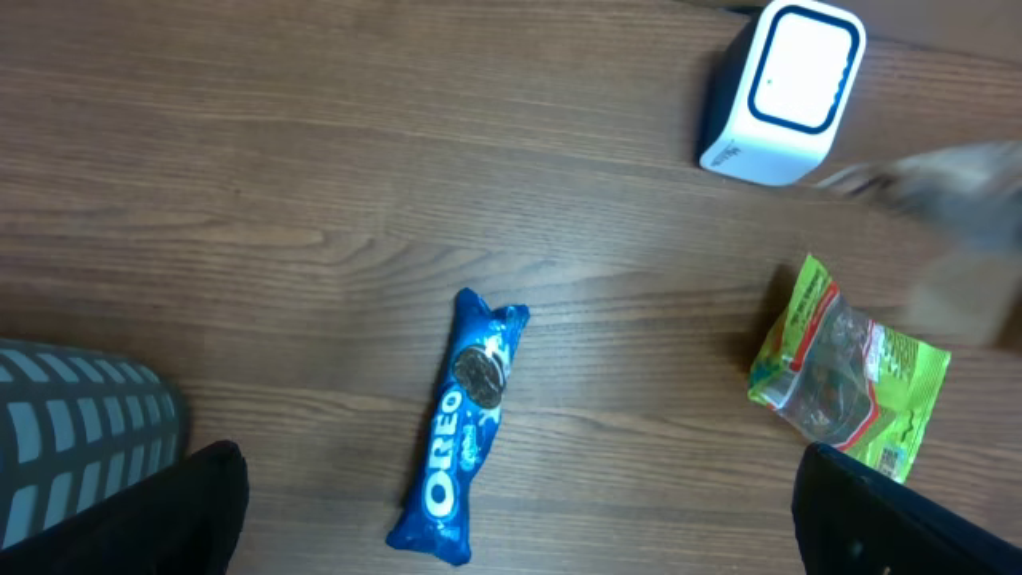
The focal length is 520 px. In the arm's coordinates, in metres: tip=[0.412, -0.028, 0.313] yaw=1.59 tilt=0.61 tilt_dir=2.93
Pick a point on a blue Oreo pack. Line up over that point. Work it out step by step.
Blue Oreo pack: at (431, 529)
Going straight down, the gripper lands at: (449, 386)
Error right in the image ~ -0.011 m
Error up in the image ~ -0.097 m
Image right, in the arm's axes = (cos(yaw), sin(yaw)) = (cos(1.59), sin(1.59)) = (-0.019, 1.000)
Image up, in the arm's axes = (-sin(yaw), cos(yaw)) = (-1.000, -0.019)
Move = error right * image right + error up * image up = -0.011 * (-0.019, 1.000) + (-0.097) * (-1.000, -0.019) = (0.097, -0.009) m
New position = tip + move = (0.412, -0.028) + (0.097, -0.009) = (0.509, -0.037) m
Length of the move = sqrt(0.097**2 + (-0.009)**2) = 0.097 m
Lined up before the move (within 0.02 m)? 0.097 >= 0.02, so no
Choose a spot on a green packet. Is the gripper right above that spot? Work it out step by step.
Green packet: at (847, 376)
Going straight down, the gripper lands at: (449, 386)
Error right in the image ~ 0.315 m
Error up in the image ~ 0.009 m
Image right, in the arm's axes = (cos(yaw), sin(yaw)) = (cos(1.59), sin(1.59)) = (-0.019, 1.000)
Image up, in the arm's axes = (-sin(yaw), cos(yaw)) = (-1.000, -0.019)
Move = error right * image right + error up * image up = 0.315 * (-0.019, 1.000) + 0.009 * (-1.000, -0.019) = (-0.015, 0.315) m
New position = tip + move = (0.412, -0.028) + (-0.015, 0.315) = (0.397, 0.287) m
Length of the move = sqrt((-0.015)**2 + 0.315**2) = 0.315 m
Lined up (within 0.02 m)? 0.315 >= 0.02, so no
